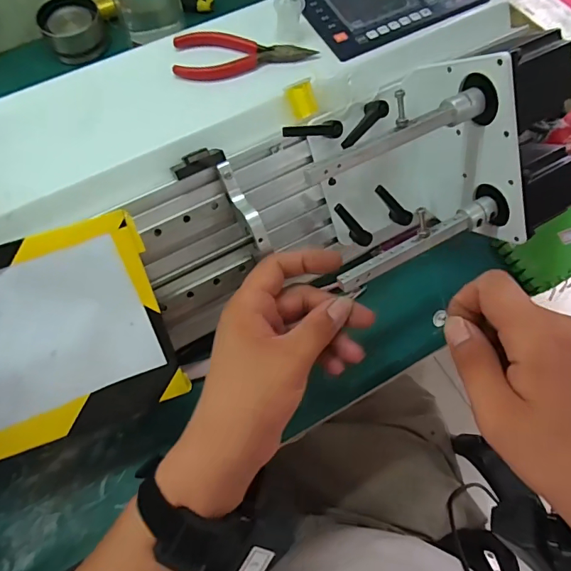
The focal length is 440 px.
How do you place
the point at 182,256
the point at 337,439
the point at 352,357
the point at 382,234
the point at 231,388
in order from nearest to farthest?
1. the point at 231,388
2. the point at 352,357
3. the point at 182,256
4. the point at 382,234
5. the point at 337,439

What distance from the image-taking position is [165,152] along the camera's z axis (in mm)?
357

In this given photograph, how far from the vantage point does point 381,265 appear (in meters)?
0.33

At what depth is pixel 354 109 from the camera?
0.37 meters

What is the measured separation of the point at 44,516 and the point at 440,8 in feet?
1.88

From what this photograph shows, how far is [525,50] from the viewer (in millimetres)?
290

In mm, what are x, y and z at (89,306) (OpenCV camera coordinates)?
(-143, 15, 320)

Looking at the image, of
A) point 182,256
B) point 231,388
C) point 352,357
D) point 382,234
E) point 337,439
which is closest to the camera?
point 231,388

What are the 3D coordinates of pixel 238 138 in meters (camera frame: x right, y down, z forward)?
(-0.040, -0.126, 0.377)

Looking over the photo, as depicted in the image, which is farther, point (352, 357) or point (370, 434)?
point (370, 434)

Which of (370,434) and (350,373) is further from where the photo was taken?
(370,434)

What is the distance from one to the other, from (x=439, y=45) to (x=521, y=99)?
14.0cm

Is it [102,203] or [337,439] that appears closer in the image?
[102,203]

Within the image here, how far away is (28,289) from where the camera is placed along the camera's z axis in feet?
1.02

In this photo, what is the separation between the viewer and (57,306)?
0.32m

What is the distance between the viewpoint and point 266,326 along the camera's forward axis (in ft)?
1.00

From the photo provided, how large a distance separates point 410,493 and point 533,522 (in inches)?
10.63

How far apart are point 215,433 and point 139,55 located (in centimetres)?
33.0

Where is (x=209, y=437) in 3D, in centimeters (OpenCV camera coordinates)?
(-4.9, 9.7, 28.3)

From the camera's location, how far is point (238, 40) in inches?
15.30

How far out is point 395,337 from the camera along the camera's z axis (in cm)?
43.4

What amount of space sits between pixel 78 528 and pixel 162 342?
177 mm

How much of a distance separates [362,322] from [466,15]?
12.38 inches
